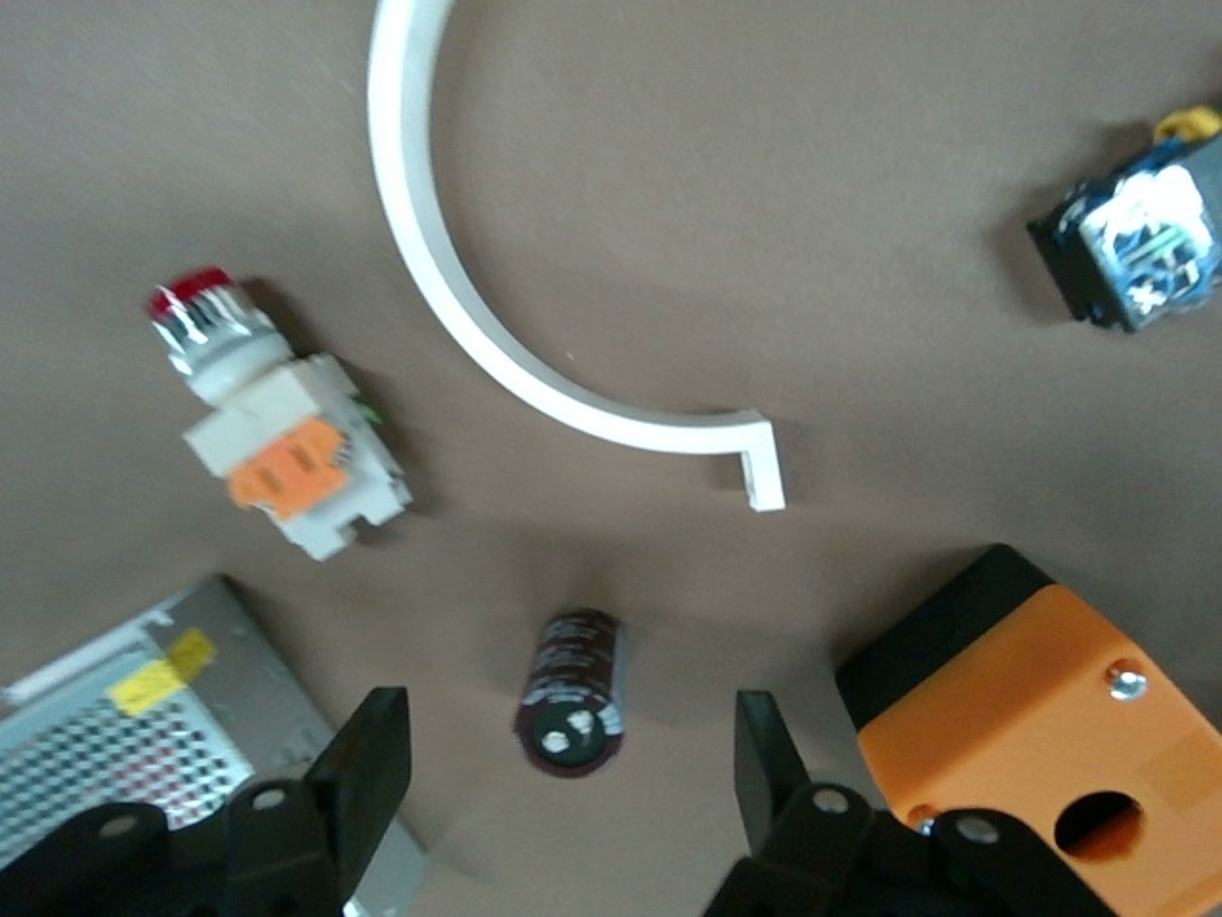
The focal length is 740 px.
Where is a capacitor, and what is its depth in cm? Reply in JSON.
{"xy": [575, 692], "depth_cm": 19.2}
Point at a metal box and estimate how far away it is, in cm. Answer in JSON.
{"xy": [115, 726], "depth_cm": 20.9}
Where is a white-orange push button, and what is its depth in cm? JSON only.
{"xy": [294, 438], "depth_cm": 19.3}
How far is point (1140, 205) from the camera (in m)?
0.176
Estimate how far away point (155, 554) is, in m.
0.236
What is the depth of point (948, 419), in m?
0.213
